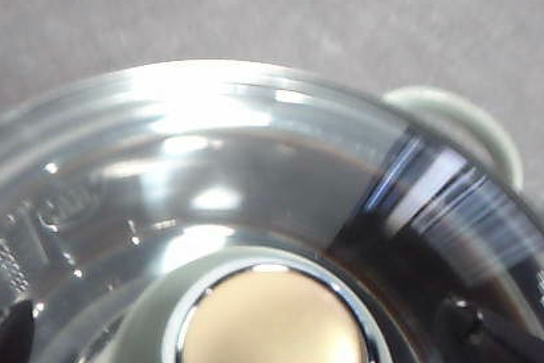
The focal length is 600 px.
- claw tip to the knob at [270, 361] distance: 1.2 cm
